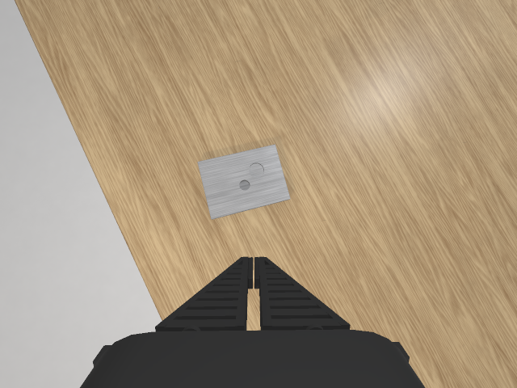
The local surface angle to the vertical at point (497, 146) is 90 deg.
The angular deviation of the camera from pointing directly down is 9 deg.
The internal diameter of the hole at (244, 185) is 14 mm.
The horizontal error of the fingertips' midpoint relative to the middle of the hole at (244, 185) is 71 mm.
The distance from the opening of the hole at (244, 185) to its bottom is 8 mm.
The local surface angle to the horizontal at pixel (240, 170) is 0 deg.
